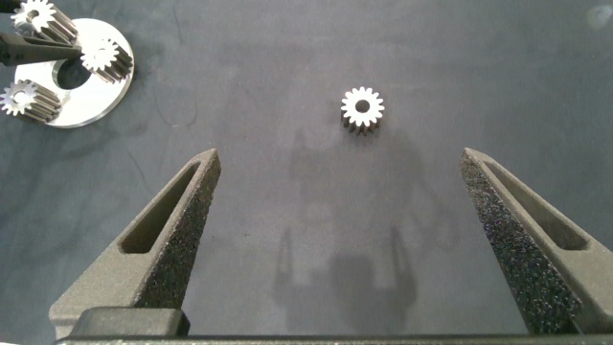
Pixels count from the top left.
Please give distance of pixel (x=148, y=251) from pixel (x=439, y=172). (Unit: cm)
Approx. 28.6 cm
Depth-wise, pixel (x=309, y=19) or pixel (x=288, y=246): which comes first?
Pixel (x=288, y=246)
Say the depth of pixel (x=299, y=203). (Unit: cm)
Approx. 31.3 cm
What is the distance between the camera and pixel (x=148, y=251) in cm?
Approx. 8.4 cm
